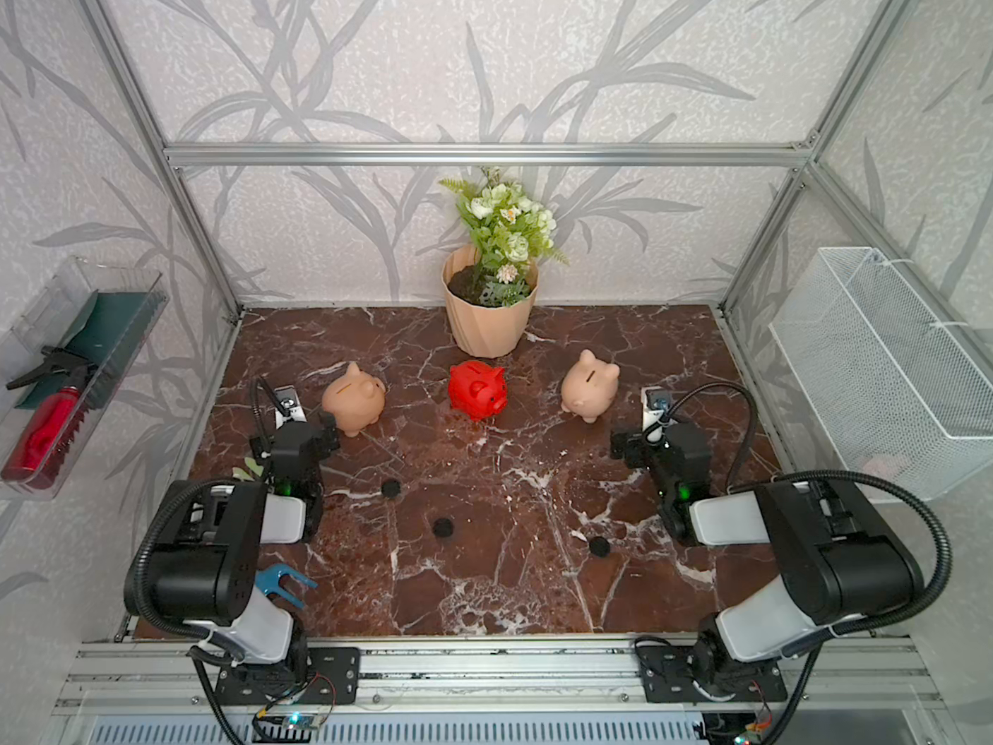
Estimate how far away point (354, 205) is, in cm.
107.2
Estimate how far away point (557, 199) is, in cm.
106.2
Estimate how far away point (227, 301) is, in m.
1.224
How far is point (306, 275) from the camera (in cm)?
120.6
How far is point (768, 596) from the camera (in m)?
0.563
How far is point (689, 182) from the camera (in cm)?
103.7
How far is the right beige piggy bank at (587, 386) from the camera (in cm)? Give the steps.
Real size: about 11.4 cm
Edges: (572, 412), (602, 361)
Size in the image = sqrt((602 - 572)^2 + (412 - 361)^2) = 59 px
Focal length: about 520 px
Depth = focal length * real size / size in the image = 520 * 11.4 / 59 = 100.5 cm
